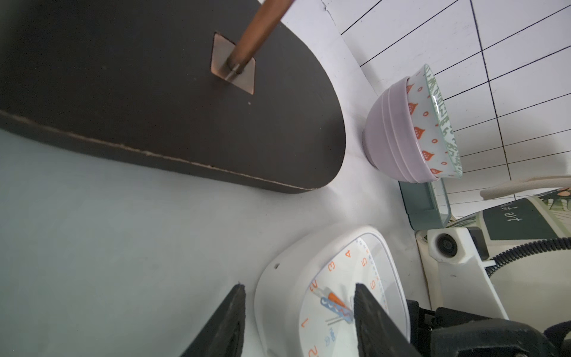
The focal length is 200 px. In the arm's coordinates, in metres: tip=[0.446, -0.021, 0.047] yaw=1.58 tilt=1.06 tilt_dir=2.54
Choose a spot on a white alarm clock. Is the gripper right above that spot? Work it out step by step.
White alarm clock: at (296, 333)
Going straight down, the gripper lands at: (292, 292)
Gap right in the image ≈ -0.003 m
Gap up in the image ≈ -0.014 m
Image right, in the arm's axes = (cos(yaw), sin(yaw)) = (cos(1.58), sin(1.58)) = (-0.009, 1.000)
Image up, in the arm's axes = (-sin(yaw), cos(yaw)) = (-1.000, -0.009)
Move = gap right × image right + gap up × image up = -0.003 × (-0.009, 1.000) + (-0.014) × (-1.000, -0.009) = (0.014, -0.003) m
Target = tip + move = (0.446, -0.021) + (0.014, -0.003) = (0.460, -0.024) m
Distance to move = √(0.014² + (-0.003)²) = 0.014 m
Lined up (within 0.02 m)? 0.014 < 0.02, so yes
